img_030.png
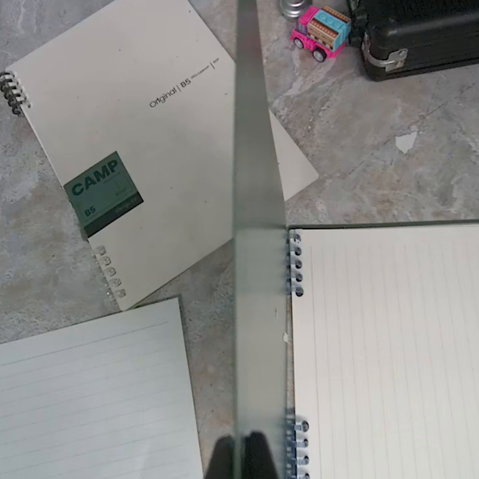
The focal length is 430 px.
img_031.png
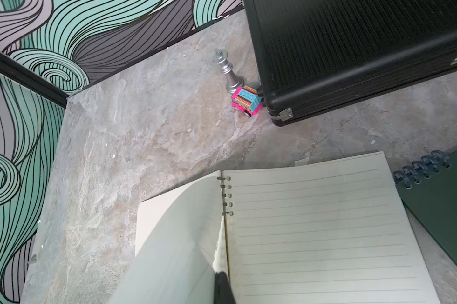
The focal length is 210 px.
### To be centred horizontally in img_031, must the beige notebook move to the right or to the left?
left

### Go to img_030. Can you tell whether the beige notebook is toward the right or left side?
left

